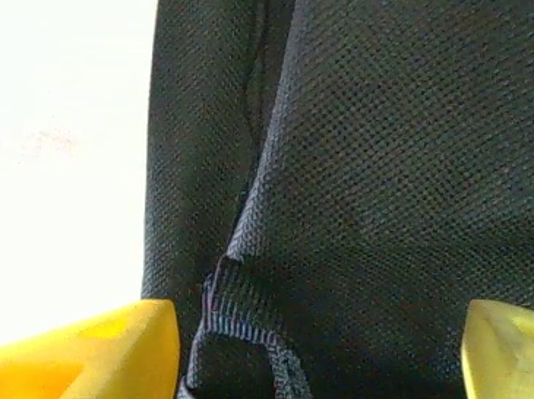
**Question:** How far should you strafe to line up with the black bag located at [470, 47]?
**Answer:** right 2.4 cm

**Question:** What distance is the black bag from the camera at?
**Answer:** 9.3 cm

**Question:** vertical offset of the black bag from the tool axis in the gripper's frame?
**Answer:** up 4.1 cm

